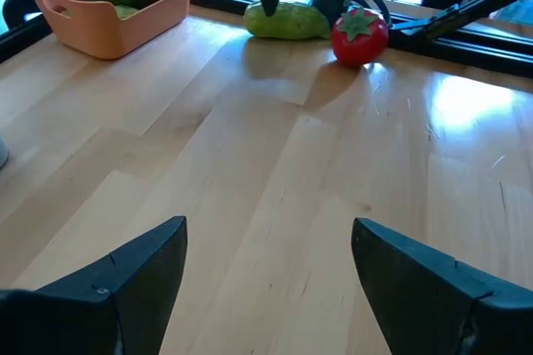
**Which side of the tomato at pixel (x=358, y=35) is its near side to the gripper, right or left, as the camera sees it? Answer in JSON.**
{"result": "left"}

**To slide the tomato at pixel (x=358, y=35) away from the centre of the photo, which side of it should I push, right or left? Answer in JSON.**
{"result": "left"}

